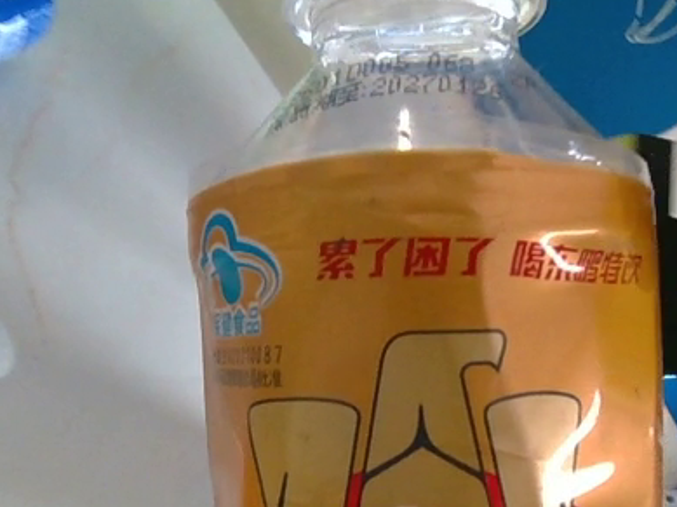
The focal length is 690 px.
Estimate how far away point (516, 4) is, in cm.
7.8
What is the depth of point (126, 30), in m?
0.44
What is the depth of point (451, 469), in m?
0.06
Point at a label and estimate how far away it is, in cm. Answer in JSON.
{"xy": [434, 323], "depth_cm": 6.1}
